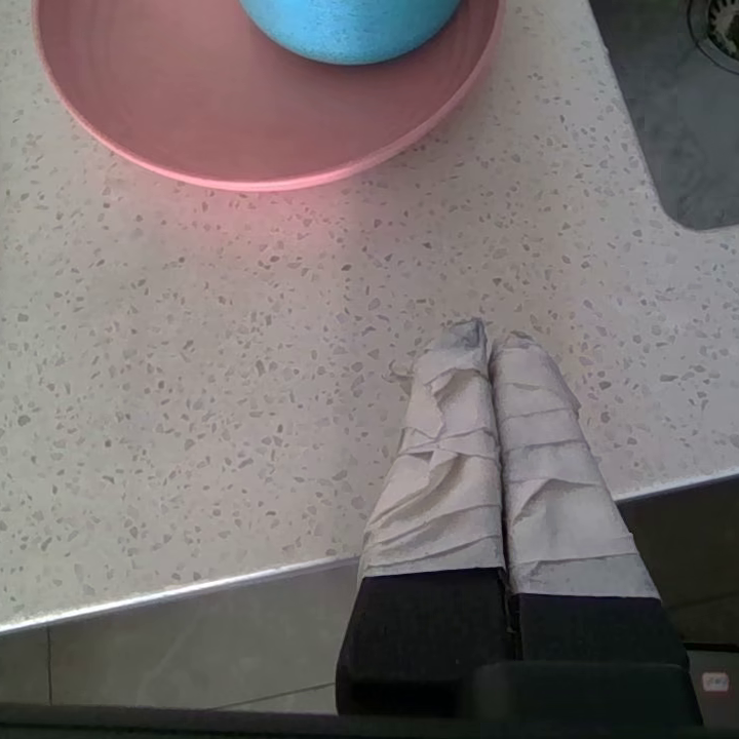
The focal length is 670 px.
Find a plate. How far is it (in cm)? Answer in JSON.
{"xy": [221, 112], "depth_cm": 29.8}
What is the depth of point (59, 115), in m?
0.308
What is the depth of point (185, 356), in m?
0.275
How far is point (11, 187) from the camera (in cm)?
29.8
